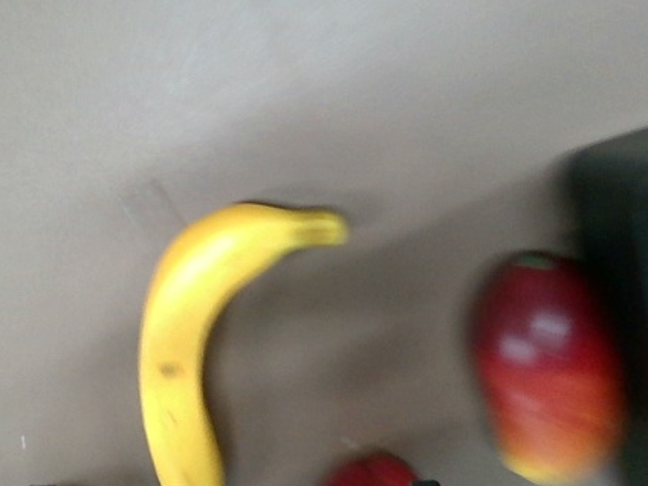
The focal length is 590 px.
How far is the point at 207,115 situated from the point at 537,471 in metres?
0.245

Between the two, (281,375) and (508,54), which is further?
(281,375)

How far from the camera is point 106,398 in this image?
0.328 m

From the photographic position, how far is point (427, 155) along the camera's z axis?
0.303 meters

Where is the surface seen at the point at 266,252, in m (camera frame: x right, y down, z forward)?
(-0.028, 0.005, 0.283)

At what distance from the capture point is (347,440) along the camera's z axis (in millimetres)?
342

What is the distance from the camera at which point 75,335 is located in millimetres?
318

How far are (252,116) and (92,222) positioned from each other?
0.100m

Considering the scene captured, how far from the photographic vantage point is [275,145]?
29.7 cm

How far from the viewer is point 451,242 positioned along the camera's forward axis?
1.033ft

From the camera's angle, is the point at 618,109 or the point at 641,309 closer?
the point at 641,309

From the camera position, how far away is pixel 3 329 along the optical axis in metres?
0.314

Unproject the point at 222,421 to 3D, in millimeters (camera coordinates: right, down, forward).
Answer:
(-59, 103, 336)

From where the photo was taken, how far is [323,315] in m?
0.322

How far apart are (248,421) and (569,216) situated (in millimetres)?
206

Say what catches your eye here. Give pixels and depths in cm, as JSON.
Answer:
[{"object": "banana", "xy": [181, 358], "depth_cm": 28.5}, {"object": "mango", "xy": [546, 364], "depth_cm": 27.6}]

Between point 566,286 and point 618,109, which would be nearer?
point 566,286

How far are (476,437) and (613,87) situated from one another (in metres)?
0.200
